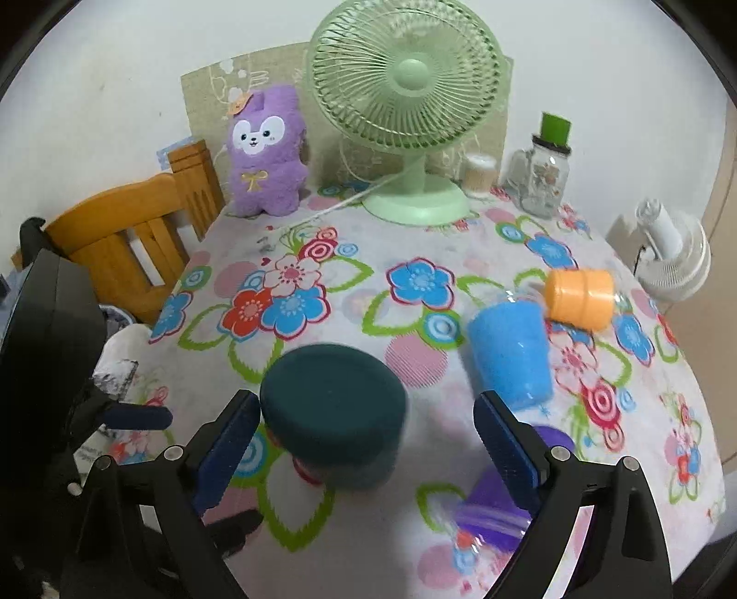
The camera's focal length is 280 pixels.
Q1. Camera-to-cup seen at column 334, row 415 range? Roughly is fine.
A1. Approximately 0.10 m

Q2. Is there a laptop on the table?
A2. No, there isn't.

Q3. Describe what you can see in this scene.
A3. A table with a colourful flower-patterned cloth holds several coloured cups or jars, a clear container with a green lid and a purple plush toy. Fans and a wooden chair are also in view. Black gripper fingers with dark blue pads reach in from the bottom of the view.

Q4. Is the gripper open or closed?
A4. The gripper is open.

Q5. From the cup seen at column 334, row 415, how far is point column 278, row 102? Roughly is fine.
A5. Approximately 0.46 m

